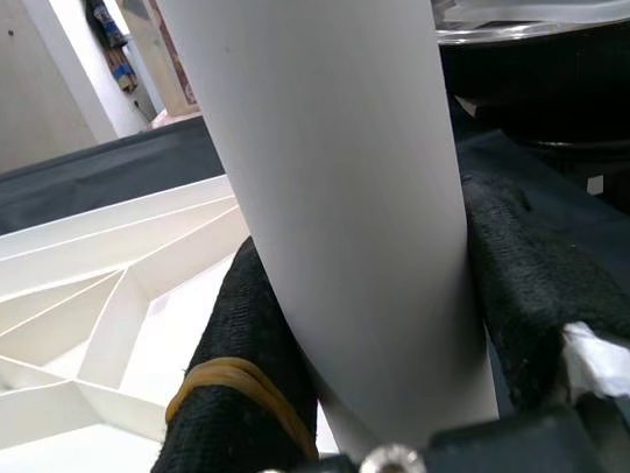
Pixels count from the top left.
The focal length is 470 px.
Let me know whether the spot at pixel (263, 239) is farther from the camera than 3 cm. yes
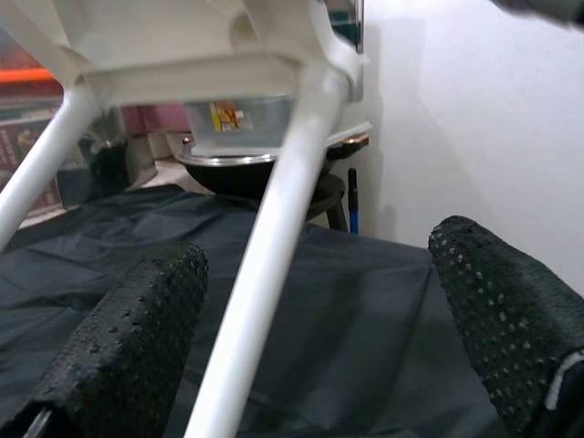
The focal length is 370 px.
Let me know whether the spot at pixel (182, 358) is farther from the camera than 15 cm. no
